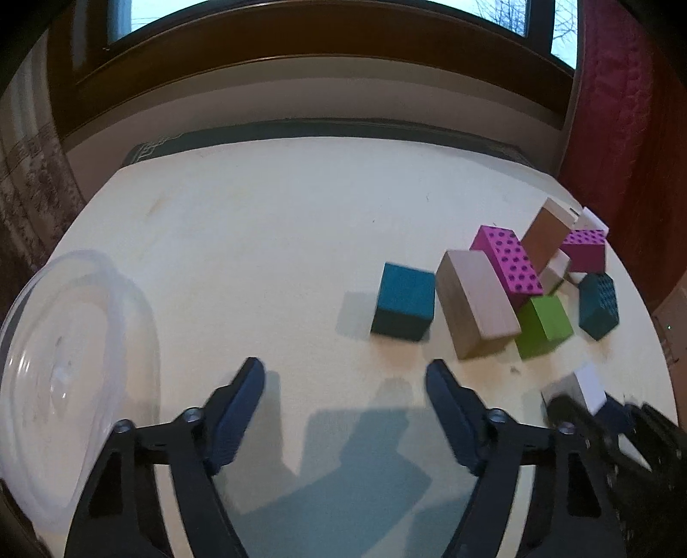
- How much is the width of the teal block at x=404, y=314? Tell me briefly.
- It measures about 0.028 m.
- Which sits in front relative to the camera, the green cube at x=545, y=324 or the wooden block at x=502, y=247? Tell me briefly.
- The green cube is closer.
